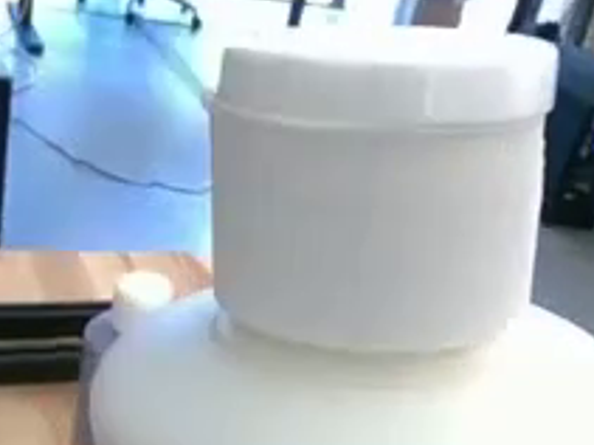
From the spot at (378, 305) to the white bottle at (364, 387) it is 6mm.
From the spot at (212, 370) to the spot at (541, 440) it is 24mm.
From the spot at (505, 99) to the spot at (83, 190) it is 2998mm.
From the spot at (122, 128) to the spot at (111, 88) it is 467mm.
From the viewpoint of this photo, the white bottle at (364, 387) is 66mm away.
